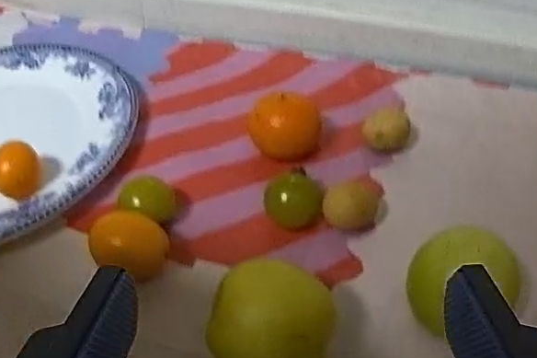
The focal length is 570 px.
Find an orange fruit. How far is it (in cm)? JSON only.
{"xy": [284, 123], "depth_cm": 31.5}
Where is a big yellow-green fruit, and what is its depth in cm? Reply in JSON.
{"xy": [269, 328], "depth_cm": 19.6}
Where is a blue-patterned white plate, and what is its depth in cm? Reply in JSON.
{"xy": [70, 103], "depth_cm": 37.2}
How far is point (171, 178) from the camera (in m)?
0.317
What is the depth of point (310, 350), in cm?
19.8
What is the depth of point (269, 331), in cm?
19.5
